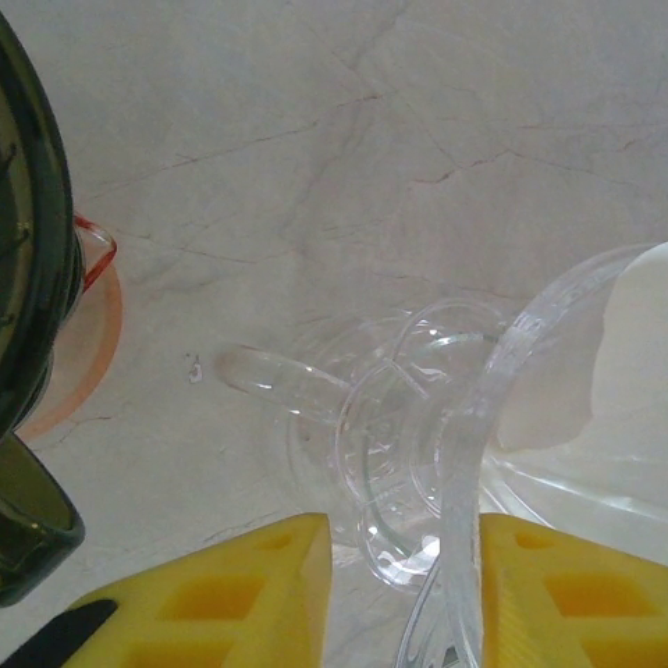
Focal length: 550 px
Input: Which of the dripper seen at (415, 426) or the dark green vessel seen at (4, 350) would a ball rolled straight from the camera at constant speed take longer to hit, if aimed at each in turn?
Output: the dripper
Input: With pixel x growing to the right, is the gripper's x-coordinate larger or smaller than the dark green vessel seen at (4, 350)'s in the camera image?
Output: larger
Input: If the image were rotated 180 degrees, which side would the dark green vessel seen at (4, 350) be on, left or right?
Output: right
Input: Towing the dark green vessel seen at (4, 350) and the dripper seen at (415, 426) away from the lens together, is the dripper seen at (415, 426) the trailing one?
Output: no
